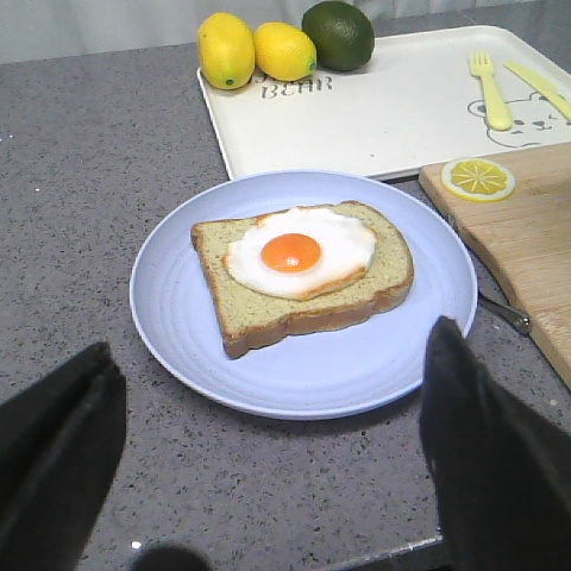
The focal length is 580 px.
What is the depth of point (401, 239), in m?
0.413
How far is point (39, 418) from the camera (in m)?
0.080
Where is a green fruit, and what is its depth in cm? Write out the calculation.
Position in the image: (340, 30)
Endpoints: (315, 46), (369, 21)
Size in the image = sqrt((369 - 315)^2 + (46 - 21)^2) = 60 px
Physical size: about 6.3 cm
Depth = focal length * physical size / size in the image = 580 * 6.3 / 60 = 60.9 cm
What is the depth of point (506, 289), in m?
0.398
